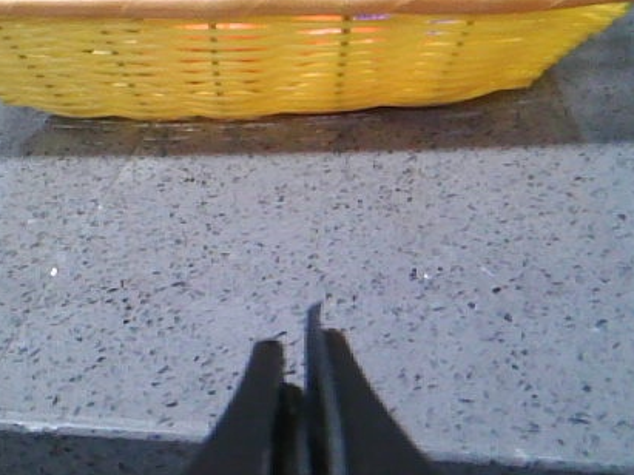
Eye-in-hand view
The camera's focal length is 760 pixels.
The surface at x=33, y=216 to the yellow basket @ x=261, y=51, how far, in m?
0.099

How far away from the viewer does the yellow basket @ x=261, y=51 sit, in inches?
10.3

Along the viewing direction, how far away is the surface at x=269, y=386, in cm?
9.7

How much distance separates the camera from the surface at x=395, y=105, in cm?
29.9

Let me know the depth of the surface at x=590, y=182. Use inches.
10.2

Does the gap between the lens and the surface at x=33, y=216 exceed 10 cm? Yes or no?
yes

